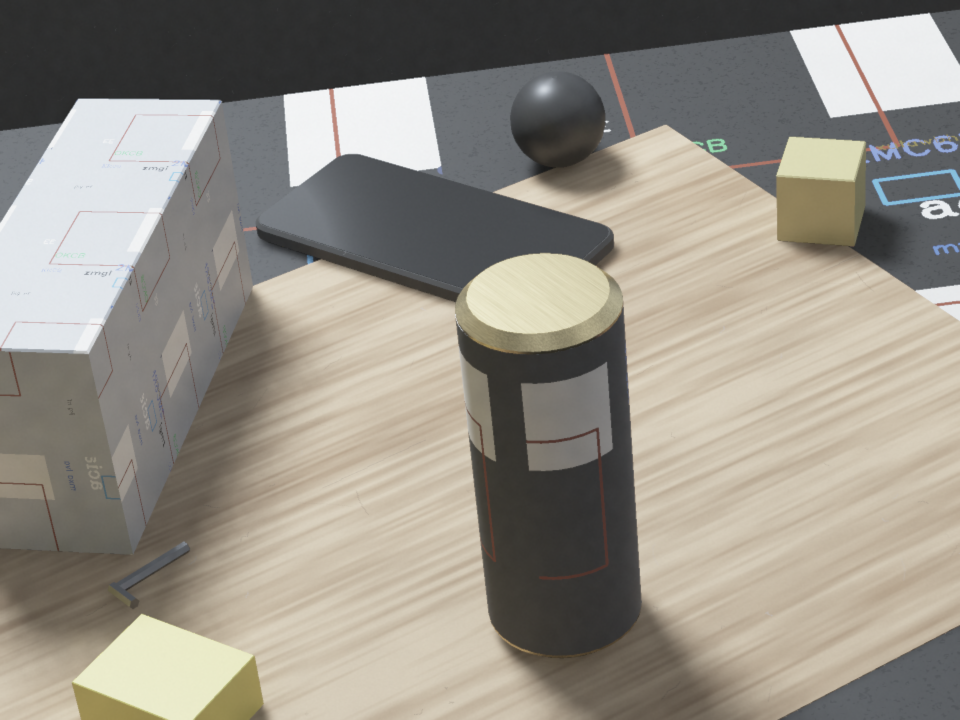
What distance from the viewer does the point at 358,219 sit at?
1023 mm

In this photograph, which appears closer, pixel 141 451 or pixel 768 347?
pixel 141 451

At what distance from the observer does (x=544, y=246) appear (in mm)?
993

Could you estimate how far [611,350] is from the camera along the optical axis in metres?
0.731

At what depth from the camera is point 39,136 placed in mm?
1128

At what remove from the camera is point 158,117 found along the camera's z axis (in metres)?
0.940

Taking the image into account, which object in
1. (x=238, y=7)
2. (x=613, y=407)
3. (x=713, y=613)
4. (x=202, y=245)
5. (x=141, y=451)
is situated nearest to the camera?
(x=613, y=407)

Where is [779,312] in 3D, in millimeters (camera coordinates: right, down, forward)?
(121, -19, 952)

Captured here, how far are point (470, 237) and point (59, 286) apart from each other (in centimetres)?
21.9

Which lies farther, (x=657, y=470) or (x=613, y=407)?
(x=657, y=470)

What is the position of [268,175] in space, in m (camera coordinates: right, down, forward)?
(-0.097, -0.085, 1.079)

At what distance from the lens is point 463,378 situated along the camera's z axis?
74.8 centimetres

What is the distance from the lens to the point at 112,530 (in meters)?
0.855

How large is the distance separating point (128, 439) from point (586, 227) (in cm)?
24.5

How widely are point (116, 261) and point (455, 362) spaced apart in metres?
0.156

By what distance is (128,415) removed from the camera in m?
0.850

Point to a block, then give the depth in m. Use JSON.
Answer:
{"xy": [821, 191], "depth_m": 0.975}

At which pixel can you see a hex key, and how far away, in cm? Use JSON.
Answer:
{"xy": [145, 573], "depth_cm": 84.7}

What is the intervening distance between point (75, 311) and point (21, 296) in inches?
0.97
